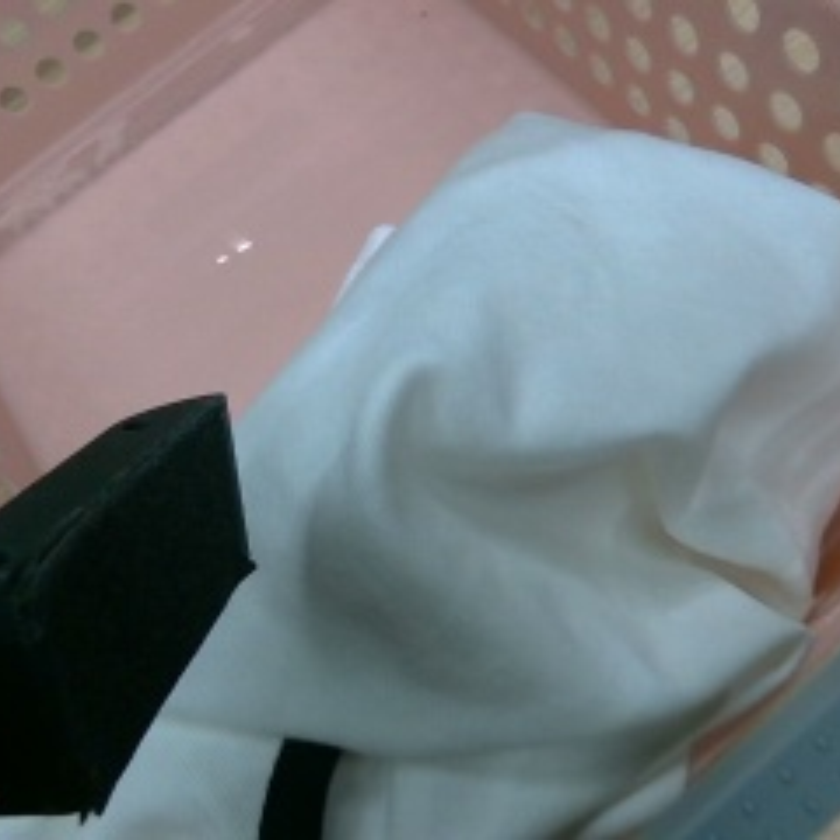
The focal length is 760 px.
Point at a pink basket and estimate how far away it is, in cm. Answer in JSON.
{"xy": [103, 264], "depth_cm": 24.1}
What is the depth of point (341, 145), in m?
0.239
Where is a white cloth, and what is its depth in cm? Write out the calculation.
Pixel: (558, 474)
Opposite edges: (244, 413), (714, 723)
Size in pixels = sqrt((714 - 244)^2 + (723 - 413)^2) = 563 px
Actual size: about 8.6 cm
Depth = focal length * actual size / size in pixels = 760 * 8.6 / 563 = 11.6 cm
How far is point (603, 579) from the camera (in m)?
0.127
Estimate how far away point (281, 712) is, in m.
0.110
